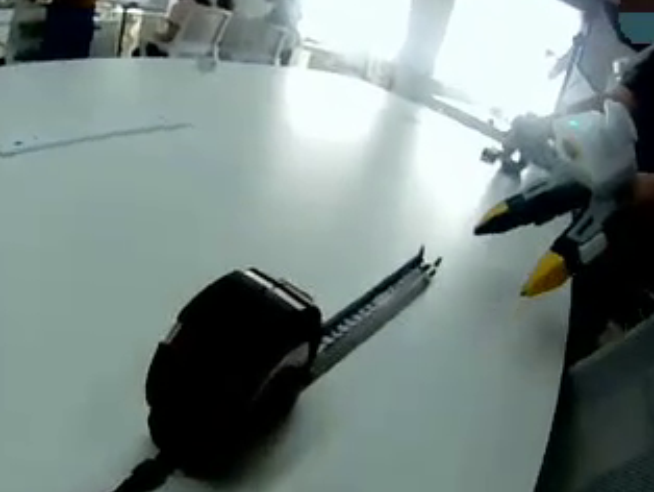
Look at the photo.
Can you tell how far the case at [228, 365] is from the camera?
6 inches.

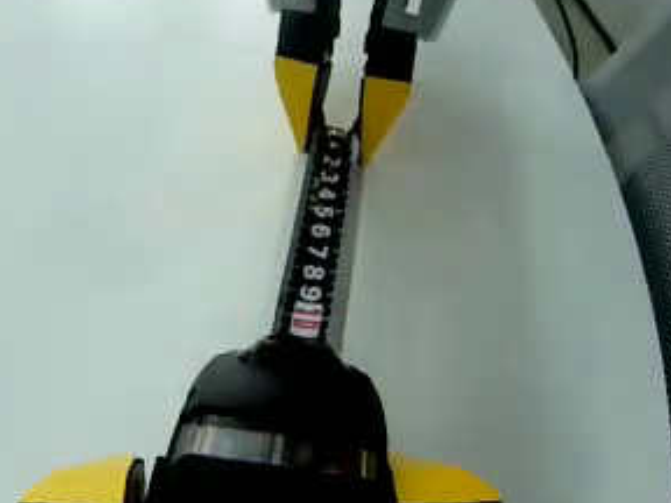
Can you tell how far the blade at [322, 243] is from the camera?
8 inches.

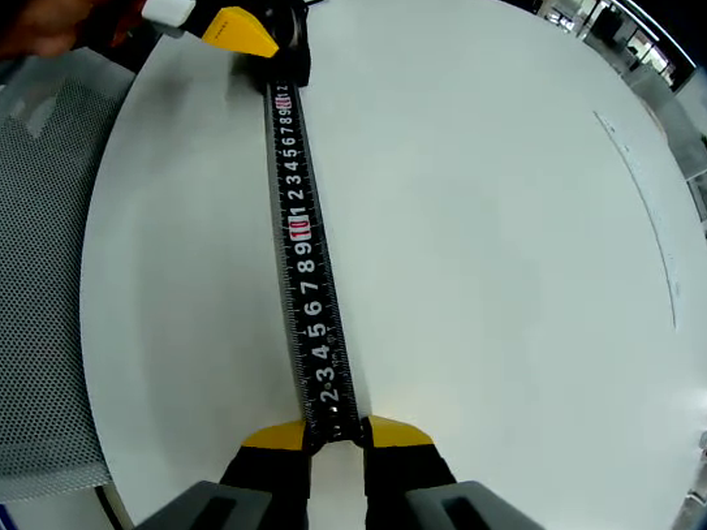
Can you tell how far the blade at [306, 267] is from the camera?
5 inches.

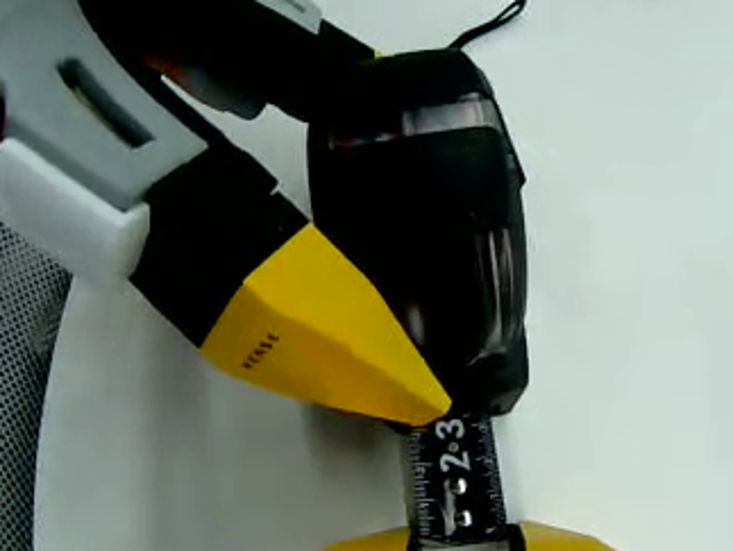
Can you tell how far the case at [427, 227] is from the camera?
4 inches.

